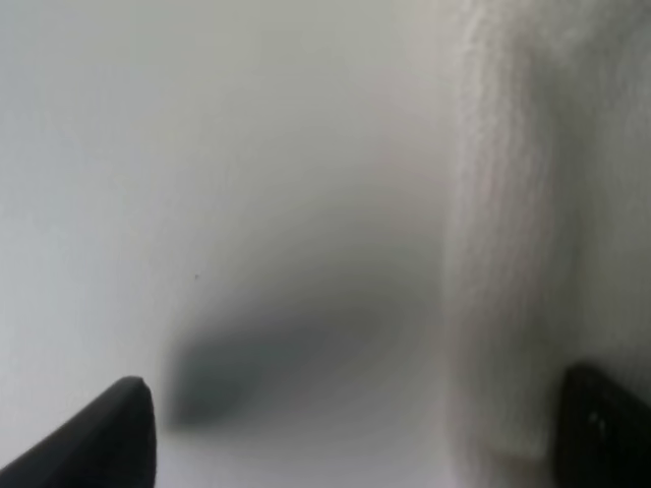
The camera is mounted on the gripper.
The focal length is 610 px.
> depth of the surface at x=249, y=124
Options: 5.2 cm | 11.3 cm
11.3 cm
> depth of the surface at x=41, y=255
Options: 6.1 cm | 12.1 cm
12.1 cm
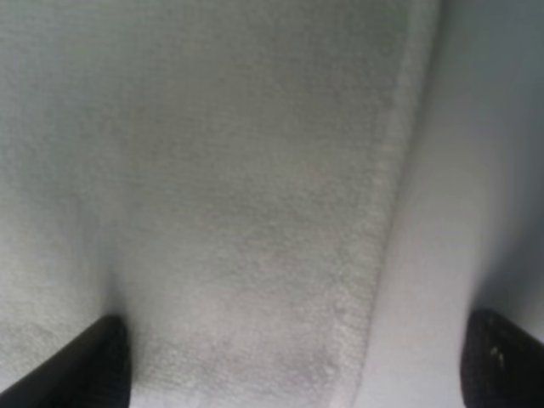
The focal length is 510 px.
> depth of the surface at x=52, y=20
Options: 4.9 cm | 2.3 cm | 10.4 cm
10.4 cm
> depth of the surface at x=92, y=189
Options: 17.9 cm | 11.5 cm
11.5 cm
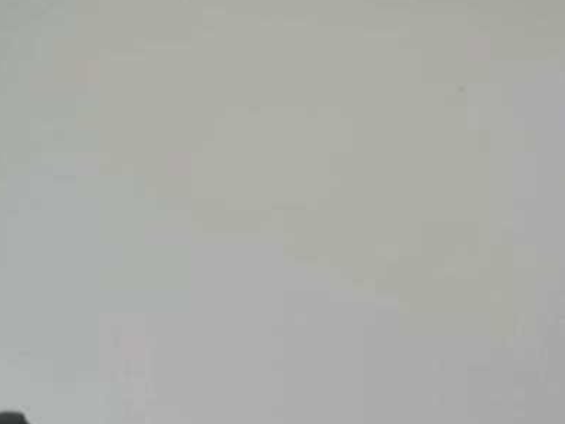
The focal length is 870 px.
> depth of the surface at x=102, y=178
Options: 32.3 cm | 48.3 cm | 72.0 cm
48.3 cm
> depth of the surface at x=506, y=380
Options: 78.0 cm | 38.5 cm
38.5 cm
